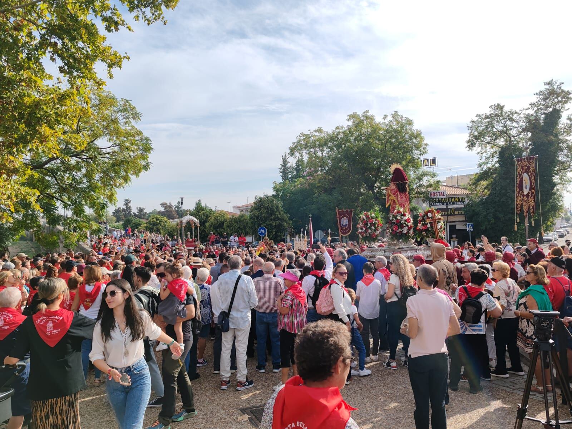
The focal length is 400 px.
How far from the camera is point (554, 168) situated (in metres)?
31.4

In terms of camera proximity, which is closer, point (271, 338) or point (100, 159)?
point (271, 338)

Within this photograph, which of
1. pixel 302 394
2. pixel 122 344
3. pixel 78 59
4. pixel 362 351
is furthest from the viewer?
pixel 78 59

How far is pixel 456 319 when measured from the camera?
379cm

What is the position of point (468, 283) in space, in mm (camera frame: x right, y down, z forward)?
(2980, 1126, 6484)

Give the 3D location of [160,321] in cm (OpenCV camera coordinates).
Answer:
(-153, 131, 485)

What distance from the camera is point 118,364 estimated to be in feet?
11.0

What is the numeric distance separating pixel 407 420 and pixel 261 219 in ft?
118

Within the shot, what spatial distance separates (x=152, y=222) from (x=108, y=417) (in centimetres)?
5839

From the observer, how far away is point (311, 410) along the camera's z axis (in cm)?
177

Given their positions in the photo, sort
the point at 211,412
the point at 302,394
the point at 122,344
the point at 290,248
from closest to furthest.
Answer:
the point at 302,394 → the point at 122,344 → the point at 211,412 → the point at 290,248

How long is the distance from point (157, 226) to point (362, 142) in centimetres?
3558

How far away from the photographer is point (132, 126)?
61.1 ft

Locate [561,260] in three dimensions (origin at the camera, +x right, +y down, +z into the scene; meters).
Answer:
(3.80, 0.64, 5.47)

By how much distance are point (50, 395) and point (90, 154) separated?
51.1ft

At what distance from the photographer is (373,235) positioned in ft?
51.1

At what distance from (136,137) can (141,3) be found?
10534 mm

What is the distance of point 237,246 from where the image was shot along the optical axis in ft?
86.2

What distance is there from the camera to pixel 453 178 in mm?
71375

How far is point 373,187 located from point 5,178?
110ft

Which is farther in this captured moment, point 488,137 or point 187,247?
point 488,137

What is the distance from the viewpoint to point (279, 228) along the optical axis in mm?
40438

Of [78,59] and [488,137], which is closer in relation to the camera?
[78,59]
